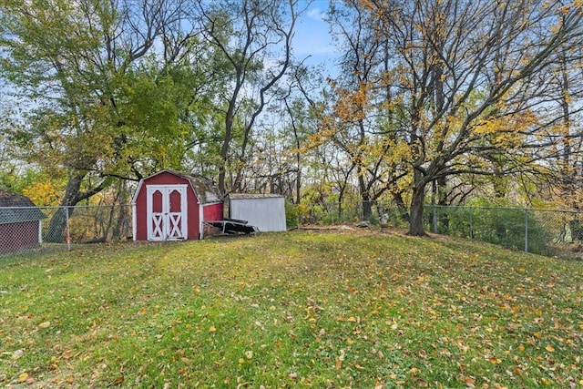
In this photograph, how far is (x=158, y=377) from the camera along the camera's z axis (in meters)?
2.88

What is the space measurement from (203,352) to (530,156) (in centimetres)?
930

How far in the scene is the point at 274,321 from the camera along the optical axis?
13.1ft

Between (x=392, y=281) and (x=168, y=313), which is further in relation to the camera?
(x=392, y=281)

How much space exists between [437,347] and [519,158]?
723 cm

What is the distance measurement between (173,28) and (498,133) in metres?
16.7

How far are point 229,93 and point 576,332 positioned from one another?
1819cm

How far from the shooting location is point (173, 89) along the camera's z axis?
12.5 m

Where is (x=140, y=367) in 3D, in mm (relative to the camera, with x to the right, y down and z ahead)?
(-1586, 1821, 3006)

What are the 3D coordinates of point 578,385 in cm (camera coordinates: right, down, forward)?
(286, 190, 284)

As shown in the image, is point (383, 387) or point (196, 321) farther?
point (196, 321)

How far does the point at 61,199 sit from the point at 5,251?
23.6ft

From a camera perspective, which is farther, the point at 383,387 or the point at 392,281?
the point at 392,281

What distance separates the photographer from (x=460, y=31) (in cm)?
858

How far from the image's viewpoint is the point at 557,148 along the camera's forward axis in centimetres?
779

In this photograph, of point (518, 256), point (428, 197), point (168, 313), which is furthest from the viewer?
point (428, 197)

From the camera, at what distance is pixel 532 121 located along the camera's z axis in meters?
7.53

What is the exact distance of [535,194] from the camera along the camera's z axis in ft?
32.9

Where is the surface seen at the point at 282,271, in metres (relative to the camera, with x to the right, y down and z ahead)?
(-0.19, 1.66, 6.11)

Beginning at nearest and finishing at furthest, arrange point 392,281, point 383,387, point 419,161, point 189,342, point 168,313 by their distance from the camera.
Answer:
point 383,387 → point 189,342 → point 168,313 → point 392,281 → point 419,161

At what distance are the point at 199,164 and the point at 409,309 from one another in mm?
14683

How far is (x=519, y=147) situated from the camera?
786 cm

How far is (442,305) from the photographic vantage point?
447 cm
